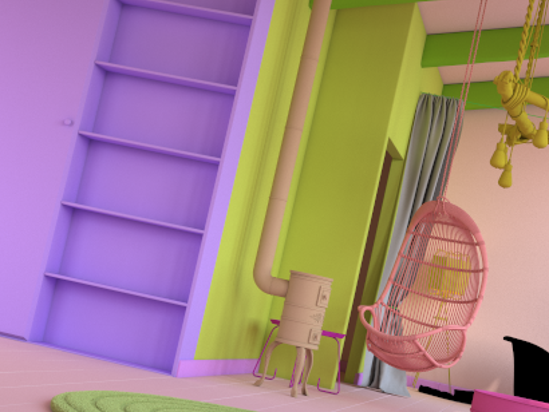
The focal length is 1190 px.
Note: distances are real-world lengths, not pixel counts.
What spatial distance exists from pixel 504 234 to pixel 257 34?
5598mm

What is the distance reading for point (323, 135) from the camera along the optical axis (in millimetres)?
9709

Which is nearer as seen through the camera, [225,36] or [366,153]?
[225,36]

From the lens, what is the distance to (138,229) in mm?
7883

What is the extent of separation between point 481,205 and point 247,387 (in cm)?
542

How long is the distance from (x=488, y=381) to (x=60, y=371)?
697cm

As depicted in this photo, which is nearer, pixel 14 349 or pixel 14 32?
pixel 14 349

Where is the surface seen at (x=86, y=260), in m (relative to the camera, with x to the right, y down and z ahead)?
(-1.24, 0.36, 7.94)

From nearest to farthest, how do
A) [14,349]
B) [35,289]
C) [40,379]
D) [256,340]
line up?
[40,379], [14,349], [35,289], [256,340]

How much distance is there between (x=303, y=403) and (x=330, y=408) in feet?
0.59

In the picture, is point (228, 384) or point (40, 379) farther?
point (228, 384)

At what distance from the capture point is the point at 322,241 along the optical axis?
9605mm

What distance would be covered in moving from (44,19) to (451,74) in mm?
5443

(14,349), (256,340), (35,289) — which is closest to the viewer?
(14,349)

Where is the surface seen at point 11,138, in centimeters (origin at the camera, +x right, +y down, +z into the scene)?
(-171, -44, 788)

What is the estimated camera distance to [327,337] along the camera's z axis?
9494 mm

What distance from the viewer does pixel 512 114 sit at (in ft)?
26.0

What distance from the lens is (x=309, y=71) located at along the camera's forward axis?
27.2 ft

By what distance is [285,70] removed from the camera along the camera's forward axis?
28.2 feet

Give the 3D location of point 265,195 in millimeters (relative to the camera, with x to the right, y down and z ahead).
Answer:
(-61, -74, 8757)

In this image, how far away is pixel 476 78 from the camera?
40.8 ft

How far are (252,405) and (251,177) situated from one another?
6.78 ft

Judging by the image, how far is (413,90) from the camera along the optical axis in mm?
10565
